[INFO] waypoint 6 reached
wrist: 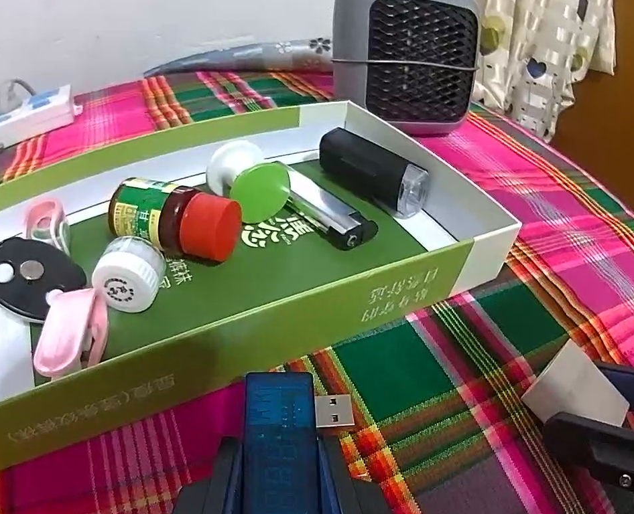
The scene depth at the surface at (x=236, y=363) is 12.9 centimeters.
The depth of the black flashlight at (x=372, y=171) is 21.8 centimeters.
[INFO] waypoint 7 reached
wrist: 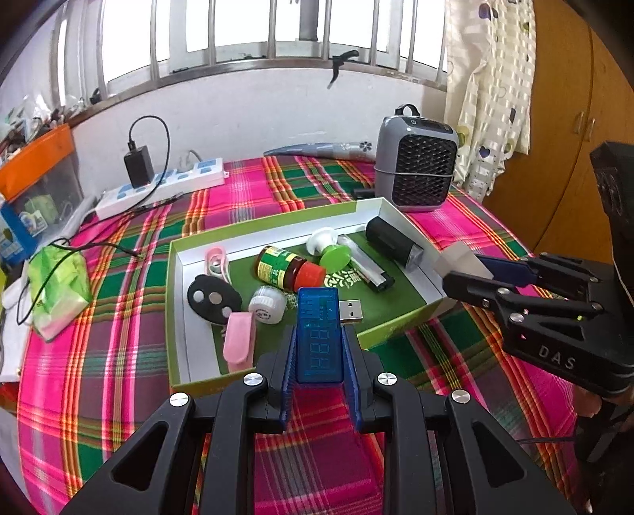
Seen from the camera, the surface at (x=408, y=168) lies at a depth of 26.5 centimeters.
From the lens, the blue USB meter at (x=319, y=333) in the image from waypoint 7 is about 11.4 centimeters away.
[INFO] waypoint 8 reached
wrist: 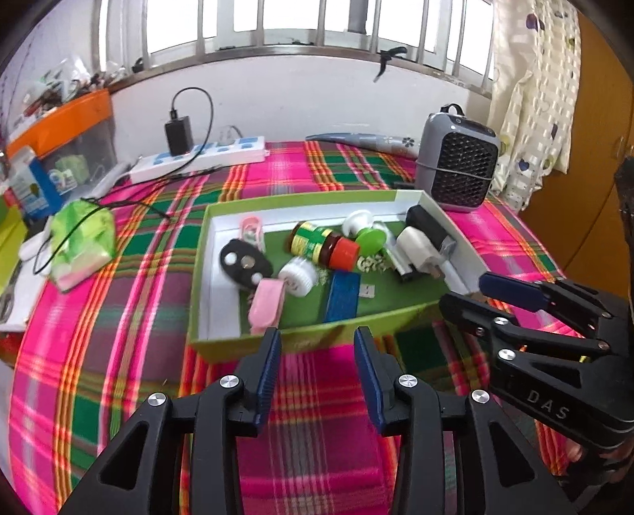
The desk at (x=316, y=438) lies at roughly 12.0 centimeters from the camera.
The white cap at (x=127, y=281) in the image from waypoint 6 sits 14.3 centimeters from the camera.
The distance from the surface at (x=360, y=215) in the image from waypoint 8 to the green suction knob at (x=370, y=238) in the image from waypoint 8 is 2.6 centimeters.
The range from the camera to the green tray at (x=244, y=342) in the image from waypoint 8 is 13.3 centimeters.
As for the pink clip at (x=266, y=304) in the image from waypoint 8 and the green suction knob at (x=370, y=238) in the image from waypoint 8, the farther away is the green suction knob.
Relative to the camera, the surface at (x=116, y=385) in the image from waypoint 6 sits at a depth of 10.5 centimeters.
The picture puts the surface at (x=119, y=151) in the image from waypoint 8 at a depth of 44.9 centimeters.
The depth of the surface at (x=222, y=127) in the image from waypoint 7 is 48.1 centimeters.
